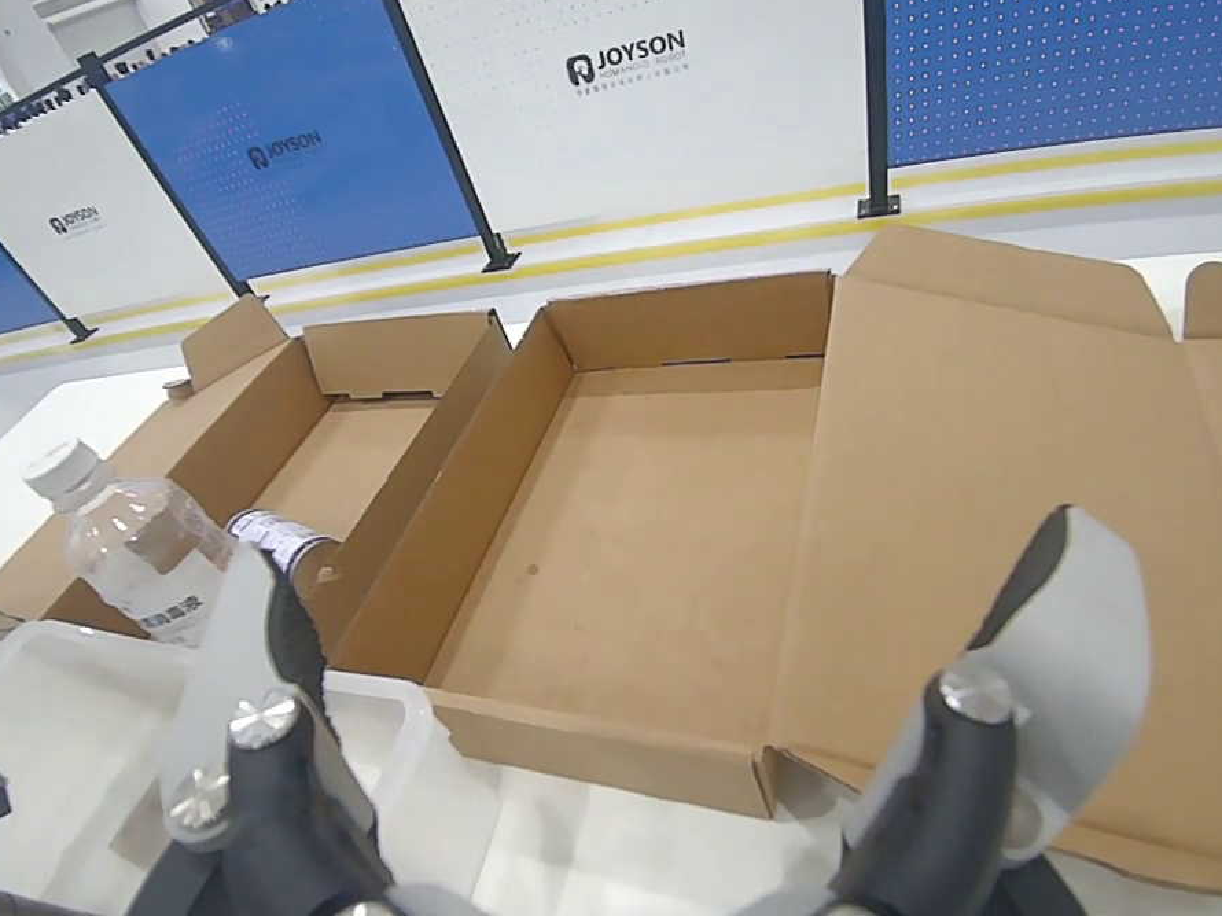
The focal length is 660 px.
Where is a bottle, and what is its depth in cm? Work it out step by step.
Location: (144, 540)
Endpoints: (87, 582), (178, 486)
Size in the image = √((178 - 87)² + (582 - 486)²) = 132 px
Real size ≈ 6.2 cm
Distance from the camera = focal length · real size / size in the image = 660 · 6.2 / 132 = 31.0 cm
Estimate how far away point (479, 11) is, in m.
2.051
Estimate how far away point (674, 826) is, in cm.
28.7
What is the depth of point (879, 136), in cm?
202.2
